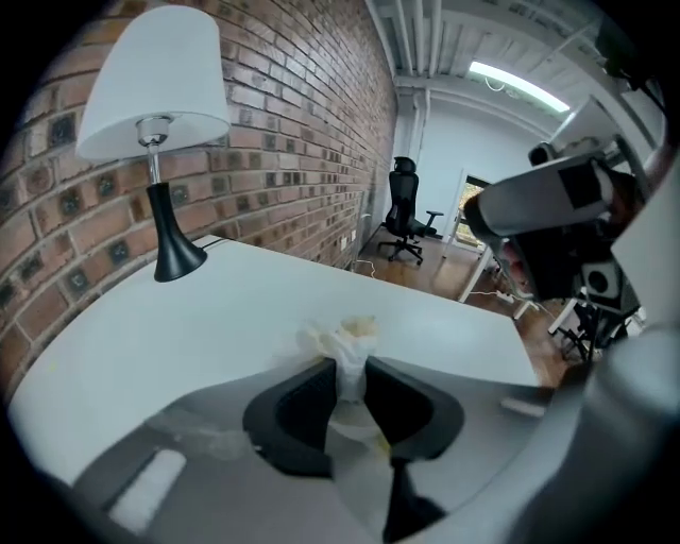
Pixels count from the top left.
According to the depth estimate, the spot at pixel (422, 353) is 13 cm from the camera.
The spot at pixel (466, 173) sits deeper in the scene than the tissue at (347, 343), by 194 cm.
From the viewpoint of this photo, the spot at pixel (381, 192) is 224 cm away.
